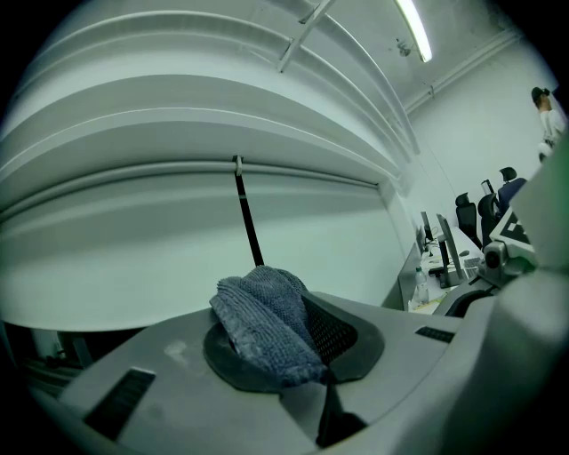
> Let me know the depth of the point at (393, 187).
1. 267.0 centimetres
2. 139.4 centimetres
2. 139.4 centimetres
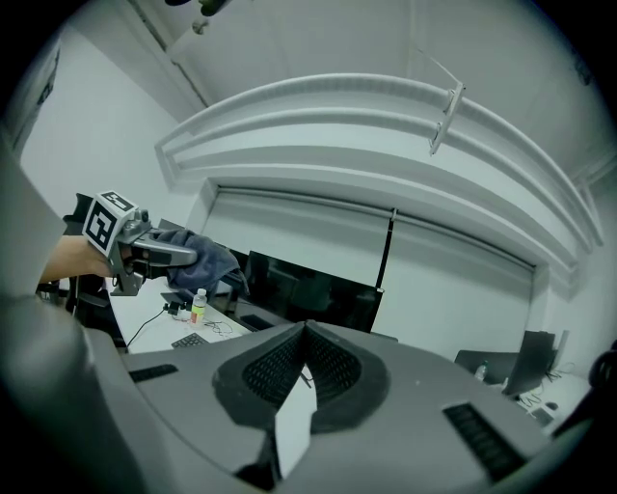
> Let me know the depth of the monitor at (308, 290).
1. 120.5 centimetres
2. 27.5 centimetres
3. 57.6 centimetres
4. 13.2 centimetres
3. 57.6 centimetres
